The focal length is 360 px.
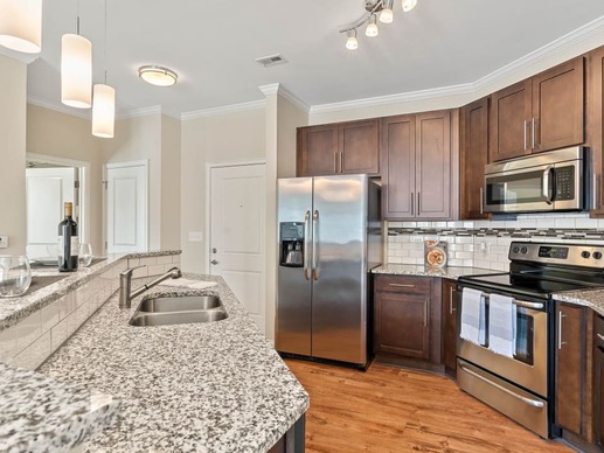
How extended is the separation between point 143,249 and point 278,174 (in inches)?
77.8

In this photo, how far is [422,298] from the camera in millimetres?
3020

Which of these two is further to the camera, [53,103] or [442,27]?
[53,103]

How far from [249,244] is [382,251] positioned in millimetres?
1479

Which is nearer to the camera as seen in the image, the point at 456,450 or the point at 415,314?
the point at 456,450

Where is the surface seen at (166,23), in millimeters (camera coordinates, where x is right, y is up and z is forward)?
(-904, 1360, 2427)

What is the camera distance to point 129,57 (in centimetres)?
295

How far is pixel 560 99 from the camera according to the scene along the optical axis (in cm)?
231

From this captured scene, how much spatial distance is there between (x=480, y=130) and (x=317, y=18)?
5.44 ft

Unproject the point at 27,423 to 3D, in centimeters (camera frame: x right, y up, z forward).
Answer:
(-29, -21, 39)

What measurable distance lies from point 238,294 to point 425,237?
2.16 metres

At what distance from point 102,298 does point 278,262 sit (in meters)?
1.80

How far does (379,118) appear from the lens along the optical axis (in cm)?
351

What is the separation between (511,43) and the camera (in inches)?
100

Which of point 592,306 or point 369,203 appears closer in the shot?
point 592,306

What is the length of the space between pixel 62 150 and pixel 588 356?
5.08 meters

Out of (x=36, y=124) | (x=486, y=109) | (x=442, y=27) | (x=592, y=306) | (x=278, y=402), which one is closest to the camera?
(x=278, y=402)

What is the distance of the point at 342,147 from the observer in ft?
12.0

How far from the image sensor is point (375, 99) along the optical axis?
3.66 meters

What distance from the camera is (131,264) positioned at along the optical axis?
97.6 inches

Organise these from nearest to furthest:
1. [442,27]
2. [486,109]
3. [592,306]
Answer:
[592,306] < [442,27] < [486,109]

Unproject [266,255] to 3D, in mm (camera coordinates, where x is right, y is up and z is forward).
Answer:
(-344, -287, 3589)

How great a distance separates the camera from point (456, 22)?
231cm
